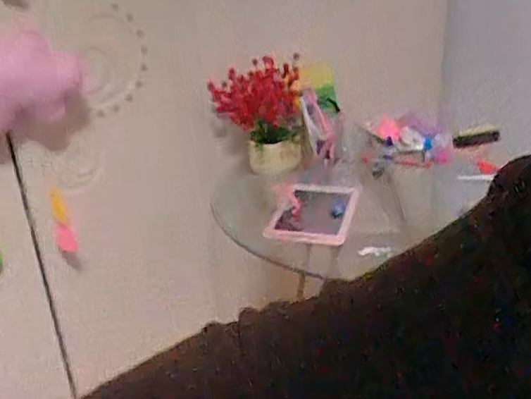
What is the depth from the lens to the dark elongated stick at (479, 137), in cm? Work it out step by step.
Edges: (452, 142), (500, 134)
Real span parallel to the image plane ≈ 10.1 cm
Span in the image = √((500 − 452)² + (142 − 134)²) = 49 px
Focal length ≈ 570 px
Distance = focal length × real span / span in the image = 570 × 10.1 / 49 = 117.5 cm
